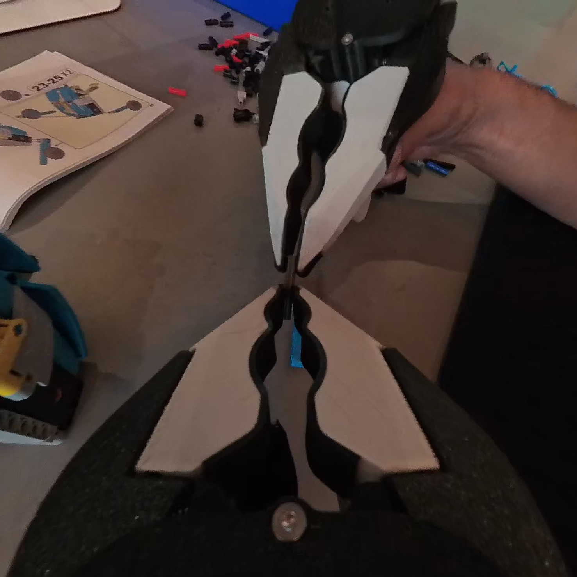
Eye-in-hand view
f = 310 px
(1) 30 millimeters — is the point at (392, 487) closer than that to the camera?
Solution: no
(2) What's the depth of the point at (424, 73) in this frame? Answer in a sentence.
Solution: The point at (424, 73) sits 147 millimeters from the camera.
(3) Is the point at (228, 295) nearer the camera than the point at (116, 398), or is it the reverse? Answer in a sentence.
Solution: Comparing the point at (228, 295) and the point at (116, 398), the smaller distance from the camera belongs to the point at (116, 398).
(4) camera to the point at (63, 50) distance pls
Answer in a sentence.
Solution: In this image, the depth of the point at (63, 50) is roughly 334 millimeters.
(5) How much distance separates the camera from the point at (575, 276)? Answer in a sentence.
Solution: The camera sees the point at (575, 276) at a depth of 256 millimeters.
